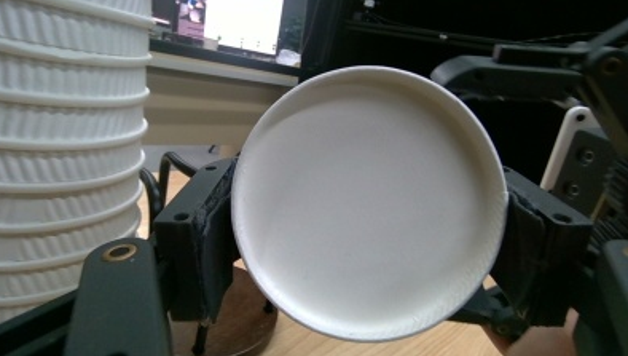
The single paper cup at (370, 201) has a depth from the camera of 8.7 centimetres.
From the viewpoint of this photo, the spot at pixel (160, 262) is 7.3 centimetres away.
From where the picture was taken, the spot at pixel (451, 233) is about 8.6 centimetres away.
